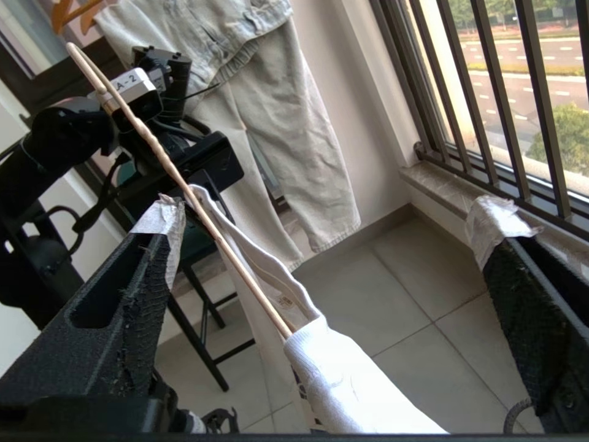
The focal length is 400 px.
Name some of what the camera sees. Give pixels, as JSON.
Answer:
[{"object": "garment", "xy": [343, 374]}]

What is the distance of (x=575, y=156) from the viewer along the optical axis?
882 millimetres

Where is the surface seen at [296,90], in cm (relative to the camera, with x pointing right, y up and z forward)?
(0.5, 30.6, 93.4)

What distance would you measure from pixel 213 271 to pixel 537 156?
3.940 feet

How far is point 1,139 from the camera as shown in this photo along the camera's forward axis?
132.4 centimetres

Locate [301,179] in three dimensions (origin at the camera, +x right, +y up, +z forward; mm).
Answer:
(18, 106, 1022)

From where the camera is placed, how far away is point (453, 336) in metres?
1.156

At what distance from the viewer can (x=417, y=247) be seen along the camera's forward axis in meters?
1.541

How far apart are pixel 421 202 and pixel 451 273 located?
12.33 inches

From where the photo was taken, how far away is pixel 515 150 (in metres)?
0.976

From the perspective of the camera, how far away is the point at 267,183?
3.353ft

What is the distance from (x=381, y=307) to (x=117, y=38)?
110.5 cm

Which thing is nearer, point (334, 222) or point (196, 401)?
point (334, 222)

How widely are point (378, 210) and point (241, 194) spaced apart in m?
0.862

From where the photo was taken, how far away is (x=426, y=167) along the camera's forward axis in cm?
144.6

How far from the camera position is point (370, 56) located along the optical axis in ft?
4.471

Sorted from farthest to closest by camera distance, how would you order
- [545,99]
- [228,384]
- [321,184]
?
[228,384] > [321,184] > [545,99]

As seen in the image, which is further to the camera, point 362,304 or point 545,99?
point 362,304
